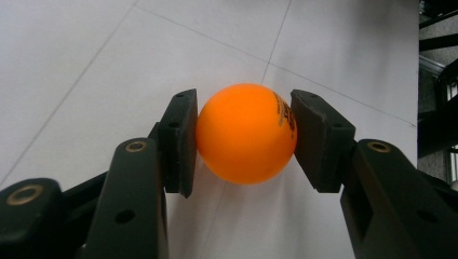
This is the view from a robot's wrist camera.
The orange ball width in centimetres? 3.5cm
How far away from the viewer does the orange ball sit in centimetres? 7.2cm
